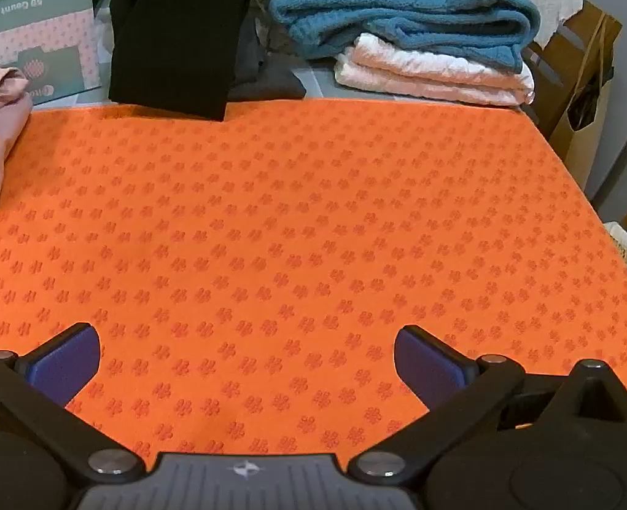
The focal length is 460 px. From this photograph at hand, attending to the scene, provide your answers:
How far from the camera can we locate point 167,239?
0.354 metres

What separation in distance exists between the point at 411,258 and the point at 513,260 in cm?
10.7

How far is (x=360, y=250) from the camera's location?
0.381 m

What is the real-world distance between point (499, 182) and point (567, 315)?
0.563ft

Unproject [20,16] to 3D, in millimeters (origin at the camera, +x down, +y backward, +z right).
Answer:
(-246, -353, -297)

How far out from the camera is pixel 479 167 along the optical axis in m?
0.484

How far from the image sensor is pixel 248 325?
0.321m

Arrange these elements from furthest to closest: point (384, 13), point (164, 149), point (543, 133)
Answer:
point (543, 133)
point (384, 13)
point (164, 149)

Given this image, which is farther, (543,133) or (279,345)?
(543,133)

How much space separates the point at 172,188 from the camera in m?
0.391

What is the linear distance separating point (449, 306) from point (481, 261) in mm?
65

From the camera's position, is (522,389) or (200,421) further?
(200,421)

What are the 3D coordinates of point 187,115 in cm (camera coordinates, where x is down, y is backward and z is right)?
(-15.0, -46.1, -13.4)

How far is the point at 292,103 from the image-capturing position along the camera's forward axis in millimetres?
501

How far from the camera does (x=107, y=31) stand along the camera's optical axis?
56.4 centimetres

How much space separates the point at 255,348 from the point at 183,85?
285mm

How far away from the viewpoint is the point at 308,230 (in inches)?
15.15

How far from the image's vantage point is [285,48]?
576 millimetres

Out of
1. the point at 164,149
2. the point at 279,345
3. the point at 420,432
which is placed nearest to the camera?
the point at 420,432

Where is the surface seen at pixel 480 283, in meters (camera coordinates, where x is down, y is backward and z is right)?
(0.026, -0.378, 0.146)

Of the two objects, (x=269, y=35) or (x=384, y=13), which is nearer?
(x=384, y=13)

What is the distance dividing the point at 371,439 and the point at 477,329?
129 millimetres

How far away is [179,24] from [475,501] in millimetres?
510
